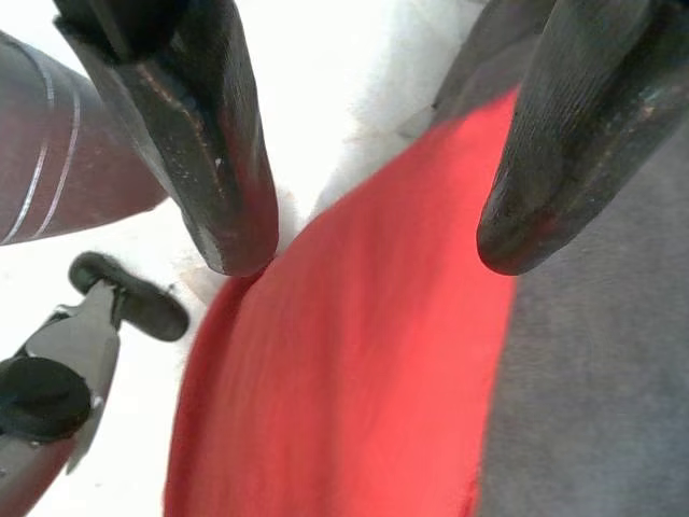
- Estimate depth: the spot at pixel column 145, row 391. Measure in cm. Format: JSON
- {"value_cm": 66.5}
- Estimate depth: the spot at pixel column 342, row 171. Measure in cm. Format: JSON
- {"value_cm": 71.3}
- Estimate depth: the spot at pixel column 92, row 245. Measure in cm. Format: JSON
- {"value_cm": 62.0}
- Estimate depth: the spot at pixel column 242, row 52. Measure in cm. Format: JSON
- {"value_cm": 6.9}
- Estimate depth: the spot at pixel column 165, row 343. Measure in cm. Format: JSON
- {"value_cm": 66.0}
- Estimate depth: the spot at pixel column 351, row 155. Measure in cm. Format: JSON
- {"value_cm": 71.2}
